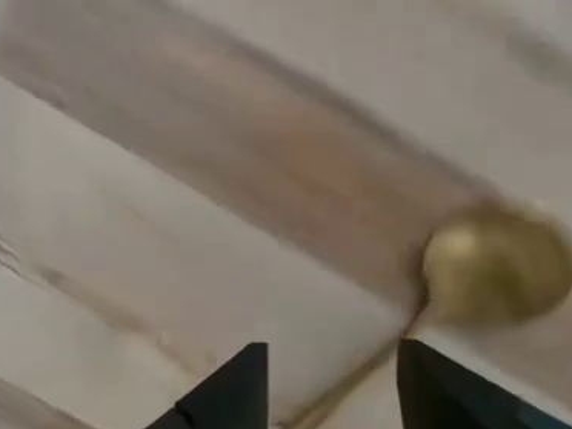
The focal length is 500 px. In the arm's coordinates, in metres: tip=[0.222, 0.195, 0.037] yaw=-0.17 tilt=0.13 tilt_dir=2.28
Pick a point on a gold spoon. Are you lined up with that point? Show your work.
Gold spoon: pixel (486, 277)
Going straight down, the gripper lands at: (337, 296)
Error right in the image ≈ 0.045 m
Error up in the image ≈ 0.007 m
Image right, in the arm's axes = (cos(yaw), sin(yaw)) = (cos(-0.17), sin(-0.17)) = (0.986, -0.169)
Image up, in the arm's axes = (-sin(yaw), cos(yaw)) = (0.169, 0.986)
Move = error right × image right + error up × image up = 0.045 × (0.986, -0.169) + 0.007 × (0.169, 0.986) = (0.046, -0.001) m
New position = tip + move = (0.222, 0.195) + (0.046, -0.001) = (0.268, 0.194) m
Length of the move = √(0.046² + (-0.001)²) = 0.046 m
Lined up (within 0.02 m)? 0.046 ≥ 0.02, so no
